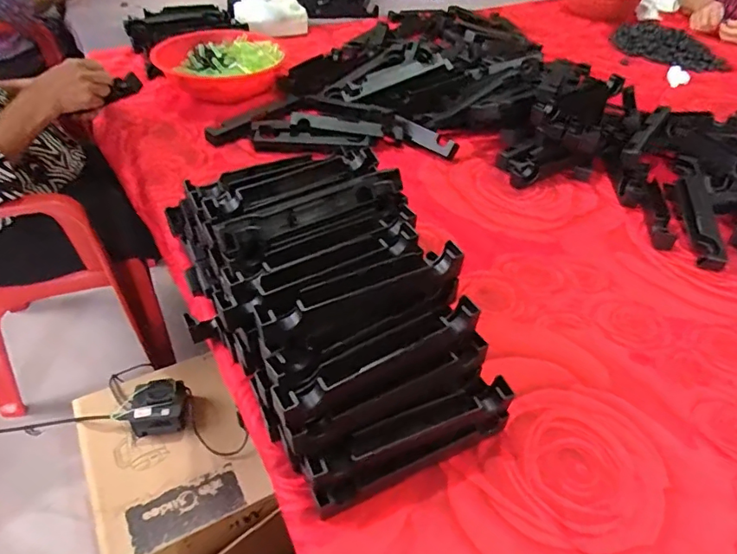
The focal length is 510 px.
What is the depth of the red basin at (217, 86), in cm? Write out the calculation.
Endpoints: (149, 59), (284, 59)
Actual size ≈ 28.3 cm
Apparent size = 284 - 149 = 135 px
Depth = focal length · actual size / apparent size = 510 · 28.3 / 135 = 106.9 cm
